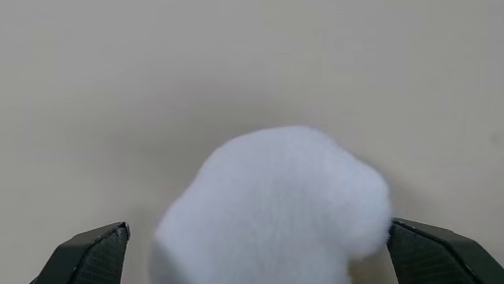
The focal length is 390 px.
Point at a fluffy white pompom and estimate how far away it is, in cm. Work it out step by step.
Location: (273, 236)
Opposite edges: (179, 197), (350, 278)
Apparent size = √((350 - 179)² + (278 - 197)²) = 189 px
Actual size ≈ 4.6 cm
Depth = focal length · actual size / apparent size = 390 · 4.6 / 189 = 9.5 cm
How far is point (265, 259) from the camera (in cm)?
9.4
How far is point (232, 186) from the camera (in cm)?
9.8
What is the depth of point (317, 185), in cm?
9.8
